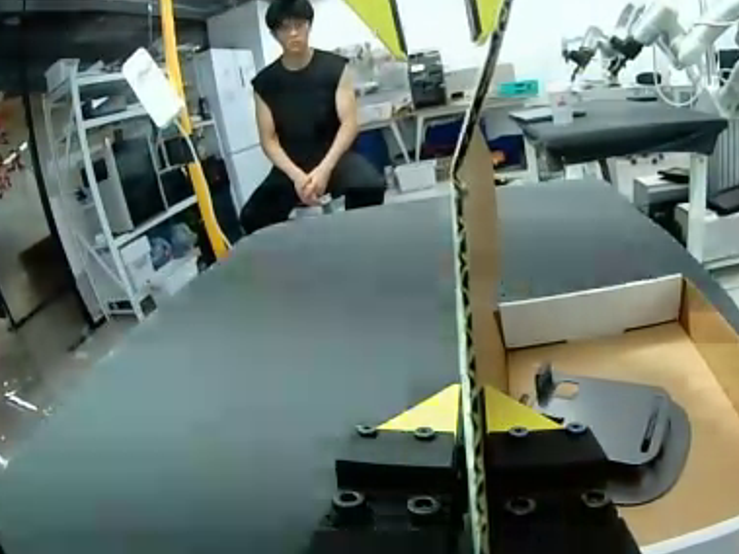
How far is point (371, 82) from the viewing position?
14.797ft

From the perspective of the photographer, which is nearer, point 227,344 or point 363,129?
point 227,344

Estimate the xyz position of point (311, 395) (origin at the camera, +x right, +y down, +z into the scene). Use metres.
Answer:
(-0.047, 0.088, 0.301)

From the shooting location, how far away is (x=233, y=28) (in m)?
4.161

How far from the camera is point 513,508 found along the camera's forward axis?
6.8 centimetres

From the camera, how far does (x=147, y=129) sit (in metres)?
2.998

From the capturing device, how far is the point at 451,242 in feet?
1.634

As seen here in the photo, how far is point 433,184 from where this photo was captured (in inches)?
160.45

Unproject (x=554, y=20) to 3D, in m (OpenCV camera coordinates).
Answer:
(1.909, -2.859, 3.575)

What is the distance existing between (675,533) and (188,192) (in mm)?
3940

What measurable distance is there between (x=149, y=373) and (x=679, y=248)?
0.564 metres

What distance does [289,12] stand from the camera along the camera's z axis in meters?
1.480

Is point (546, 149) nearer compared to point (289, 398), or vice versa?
point (289, 398)

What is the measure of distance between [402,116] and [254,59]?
194.1 centimetres

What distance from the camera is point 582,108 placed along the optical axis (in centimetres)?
153.7

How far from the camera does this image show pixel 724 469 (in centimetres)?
12.8

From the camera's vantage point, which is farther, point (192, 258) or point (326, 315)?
point (192, 258)

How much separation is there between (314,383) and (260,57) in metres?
4.865

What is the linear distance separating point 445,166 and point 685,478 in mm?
4175

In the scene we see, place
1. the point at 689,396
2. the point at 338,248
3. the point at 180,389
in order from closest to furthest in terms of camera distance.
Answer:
1. the point at 689,396
2. the point at 180,389
3. the point at 338,248

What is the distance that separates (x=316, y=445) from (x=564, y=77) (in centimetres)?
478.5

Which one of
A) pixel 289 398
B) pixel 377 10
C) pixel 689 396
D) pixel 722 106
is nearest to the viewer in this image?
pixel 377 10

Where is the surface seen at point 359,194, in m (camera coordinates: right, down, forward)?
(-0.044, -0.328, 1.630)
